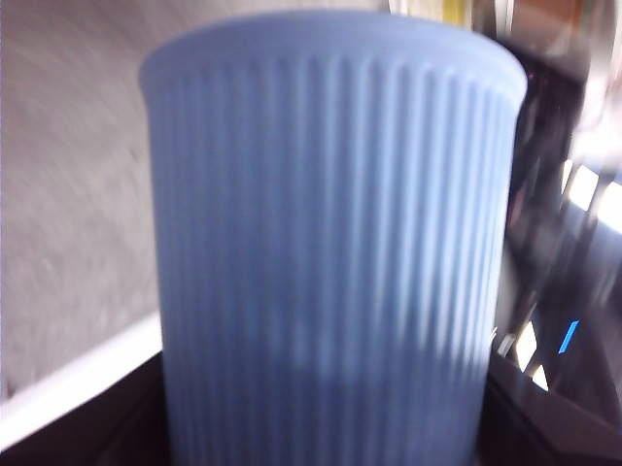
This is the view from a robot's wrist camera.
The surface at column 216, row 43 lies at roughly 6.1 centimeters from the camera.
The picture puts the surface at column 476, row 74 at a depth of 6.5 centimeters.
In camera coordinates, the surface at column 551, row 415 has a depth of 7.0 centimeters.
